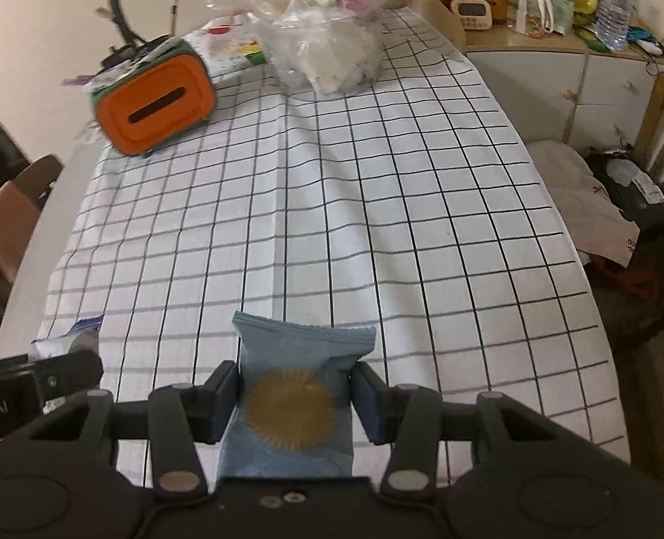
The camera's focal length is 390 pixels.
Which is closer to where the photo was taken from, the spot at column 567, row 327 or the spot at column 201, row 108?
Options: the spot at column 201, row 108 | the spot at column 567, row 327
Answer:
the spot at column 567, row 327
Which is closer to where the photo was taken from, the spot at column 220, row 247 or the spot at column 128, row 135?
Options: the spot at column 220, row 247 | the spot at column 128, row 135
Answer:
the spot at column 220, row 247
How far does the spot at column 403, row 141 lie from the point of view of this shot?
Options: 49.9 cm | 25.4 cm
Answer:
49.9 cm
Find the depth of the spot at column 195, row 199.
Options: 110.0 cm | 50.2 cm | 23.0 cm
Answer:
50.2 cm
